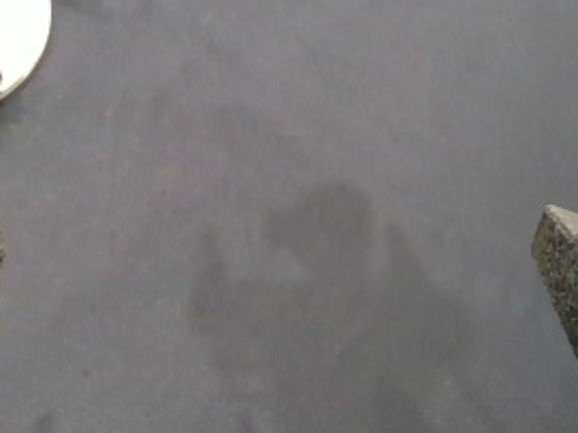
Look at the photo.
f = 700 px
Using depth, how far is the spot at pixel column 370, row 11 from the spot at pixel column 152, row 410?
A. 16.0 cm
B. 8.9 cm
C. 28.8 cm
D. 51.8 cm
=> C. 28.8 cm
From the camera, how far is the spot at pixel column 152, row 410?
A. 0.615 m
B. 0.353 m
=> B. 0.353 m
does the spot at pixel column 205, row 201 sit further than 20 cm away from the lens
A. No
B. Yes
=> B. Yes
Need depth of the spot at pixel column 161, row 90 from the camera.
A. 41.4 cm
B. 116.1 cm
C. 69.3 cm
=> A. 41.4 cm
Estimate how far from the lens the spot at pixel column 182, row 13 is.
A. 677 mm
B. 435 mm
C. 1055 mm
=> B. 435 mm
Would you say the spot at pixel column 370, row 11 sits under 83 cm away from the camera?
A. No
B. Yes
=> B. Yes
